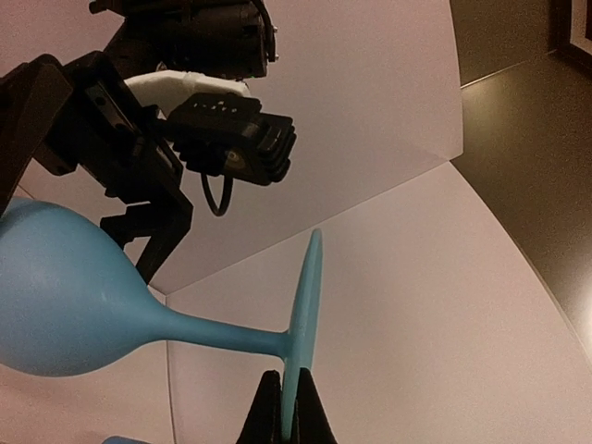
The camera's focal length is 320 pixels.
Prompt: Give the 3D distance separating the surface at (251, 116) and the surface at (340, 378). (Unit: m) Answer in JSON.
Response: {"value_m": 0.616}

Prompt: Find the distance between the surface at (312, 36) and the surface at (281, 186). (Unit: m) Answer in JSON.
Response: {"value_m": 0.342}

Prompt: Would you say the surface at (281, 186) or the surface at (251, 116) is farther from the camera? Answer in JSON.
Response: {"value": "surface at (281, 186)"}

